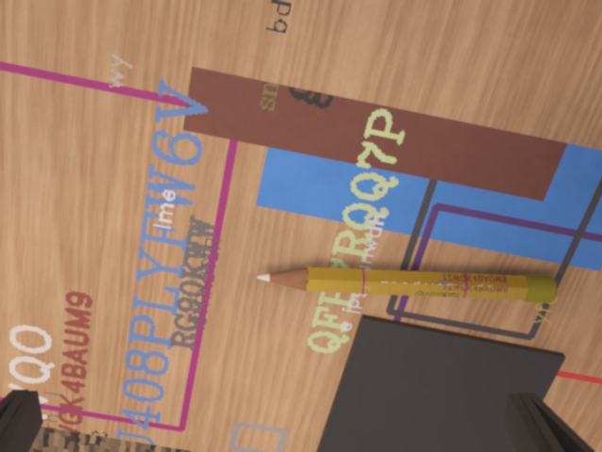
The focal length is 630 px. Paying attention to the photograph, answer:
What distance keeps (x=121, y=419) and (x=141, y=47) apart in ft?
0.468

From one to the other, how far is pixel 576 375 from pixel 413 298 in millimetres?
70

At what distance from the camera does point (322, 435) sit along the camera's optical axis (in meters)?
0.244

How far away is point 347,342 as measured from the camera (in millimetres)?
226

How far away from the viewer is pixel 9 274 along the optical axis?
0.692 ft

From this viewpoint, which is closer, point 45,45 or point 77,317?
point 45,45

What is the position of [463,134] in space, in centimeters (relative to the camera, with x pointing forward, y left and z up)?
(19.2, -4.9, 2.8)

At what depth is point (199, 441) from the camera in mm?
246

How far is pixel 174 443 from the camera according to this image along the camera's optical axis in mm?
246

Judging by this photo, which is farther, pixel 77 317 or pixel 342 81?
pixel 77 317

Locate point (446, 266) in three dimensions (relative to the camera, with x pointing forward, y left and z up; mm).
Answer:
(212, -49, -13)

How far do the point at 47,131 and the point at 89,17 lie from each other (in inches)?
1.49

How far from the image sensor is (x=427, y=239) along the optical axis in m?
0.208

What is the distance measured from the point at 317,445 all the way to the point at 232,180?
116mm

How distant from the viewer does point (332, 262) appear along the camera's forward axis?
0.211 m

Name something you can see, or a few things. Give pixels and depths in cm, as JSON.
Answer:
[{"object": "tile", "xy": [430, 390], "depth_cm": 23.2}, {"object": "pencil", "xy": [419, 283], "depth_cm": 20.5}]

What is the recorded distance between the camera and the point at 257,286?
0.704ft
